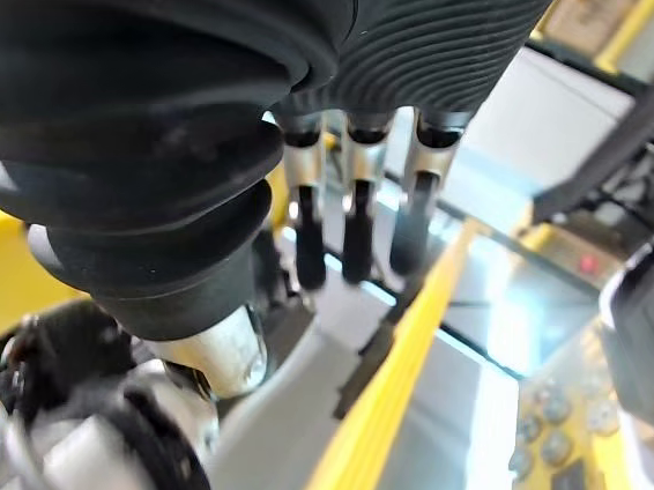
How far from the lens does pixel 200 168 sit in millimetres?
64

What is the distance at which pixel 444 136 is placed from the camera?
112mm

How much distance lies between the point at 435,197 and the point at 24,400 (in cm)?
23.5

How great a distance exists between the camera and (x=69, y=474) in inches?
5.87

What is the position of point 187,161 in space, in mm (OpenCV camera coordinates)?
(-25, -15, 62)

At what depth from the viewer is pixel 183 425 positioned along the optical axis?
0.182 m

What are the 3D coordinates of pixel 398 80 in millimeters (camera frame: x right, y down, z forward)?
(16, -37, 79)

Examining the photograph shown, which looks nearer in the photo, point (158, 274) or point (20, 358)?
point (158, 274)

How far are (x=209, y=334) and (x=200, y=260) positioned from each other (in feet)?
0.275

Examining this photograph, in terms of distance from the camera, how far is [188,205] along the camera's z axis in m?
0.065

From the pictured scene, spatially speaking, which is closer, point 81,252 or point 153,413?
point 81,252

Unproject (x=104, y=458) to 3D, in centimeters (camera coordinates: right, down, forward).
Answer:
(-10.4, 10.0, 15.8)

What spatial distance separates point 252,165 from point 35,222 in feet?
0.144

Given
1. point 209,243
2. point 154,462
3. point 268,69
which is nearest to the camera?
point 268,69

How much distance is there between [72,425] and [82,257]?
0.148m

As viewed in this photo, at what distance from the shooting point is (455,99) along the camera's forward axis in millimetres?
90

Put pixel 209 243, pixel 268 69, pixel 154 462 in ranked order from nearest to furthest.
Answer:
pixel 268 69, pixel 209 243, pixel 154 462

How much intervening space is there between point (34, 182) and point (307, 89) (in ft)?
0.179

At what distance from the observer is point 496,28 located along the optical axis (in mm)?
71

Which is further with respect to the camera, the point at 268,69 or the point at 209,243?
the point at 209,243

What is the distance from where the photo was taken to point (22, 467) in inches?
5.66

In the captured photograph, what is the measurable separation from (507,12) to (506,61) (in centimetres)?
2.1

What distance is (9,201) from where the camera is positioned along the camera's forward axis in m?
0.060
